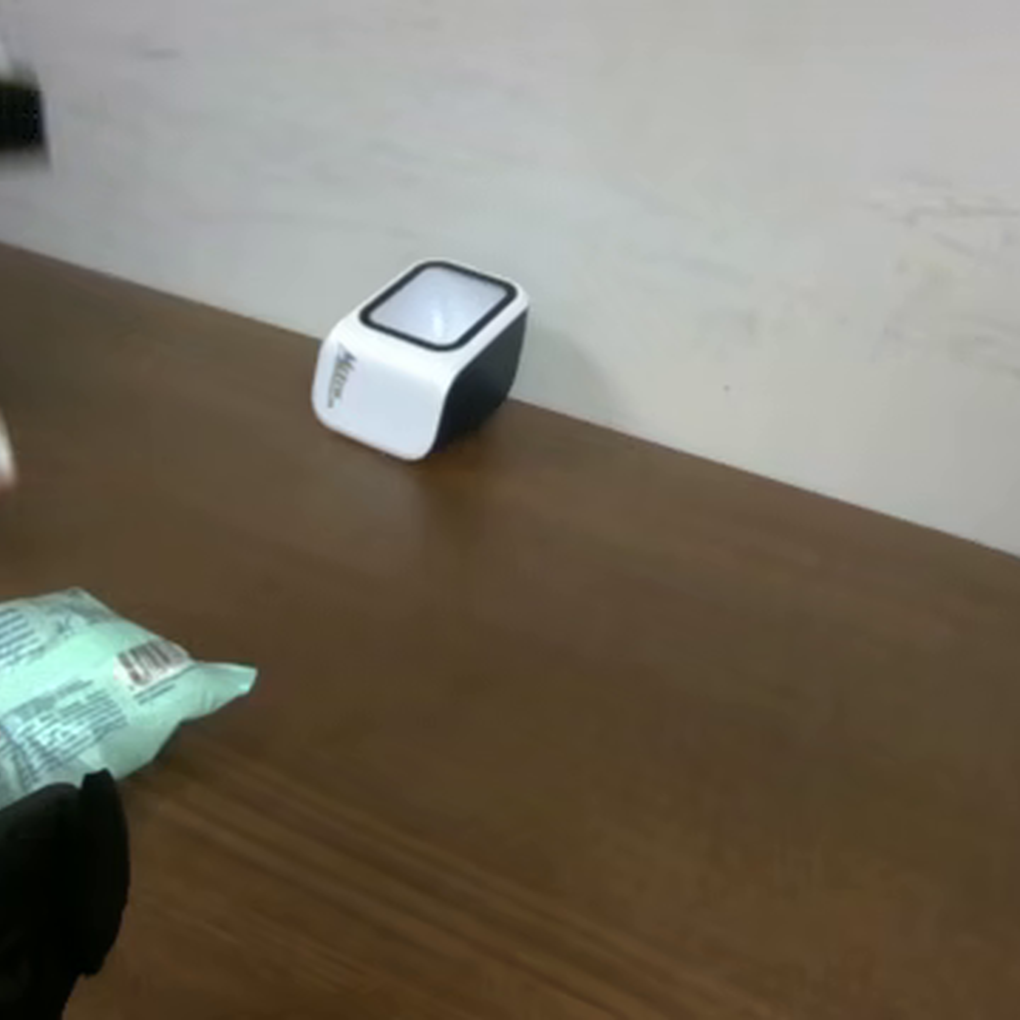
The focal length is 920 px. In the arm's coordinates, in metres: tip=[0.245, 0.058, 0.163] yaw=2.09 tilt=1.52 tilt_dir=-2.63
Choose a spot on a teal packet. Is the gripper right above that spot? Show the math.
Teal packet: at (35, 695)
Where the gripper would land: below the picture
Gap right in the picture ≈ -0.138 m
Gap up in the picture ≈ 0.148 m
Picture right, in the arm's axes = (cos(yaw), sin(yaw)) = (cos(2.09), sin(2.09)) = (-0.496, 0.868)
Picture up, in the arm's axes = (-sin(yaw), cos(yaw)) = (-0.868, -0.496)
Move = gap right × picture right + gap up × picture up = -0.138 × (-0.496, 0.868) + 0.148 × (-0.868, -0.496) = (-0.060, -0.193) m
Goal = tip + move = (0.245, 0.058) + (-0.060, -0.193) = (0.185, -0.135) m
Length of the move = √((-0.060)² + (-0.193)²) = 0.202 m
Lined up (within 0.02 m)? 0.202 ≥ 0.02, so no
